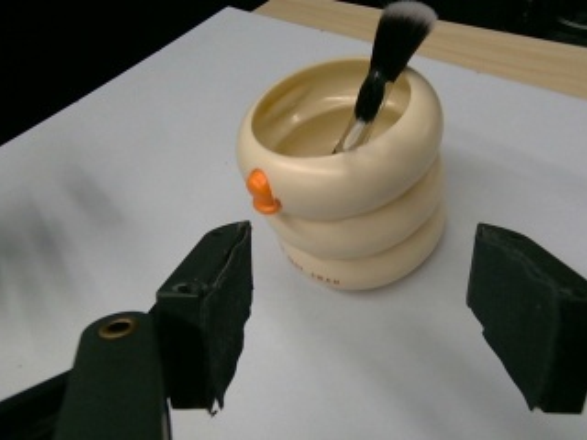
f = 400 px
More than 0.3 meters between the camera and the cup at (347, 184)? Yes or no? no
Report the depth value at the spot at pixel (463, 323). roughly 20.3 centimeters
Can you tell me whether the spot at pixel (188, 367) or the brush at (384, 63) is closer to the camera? the spot at pixel (188, 367)
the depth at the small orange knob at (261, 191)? roughly 17.9 centimeters
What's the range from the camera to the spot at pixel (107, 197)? roughly 37.3 centimeters
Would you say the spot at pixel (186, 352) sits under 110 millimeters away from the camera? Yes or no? yes
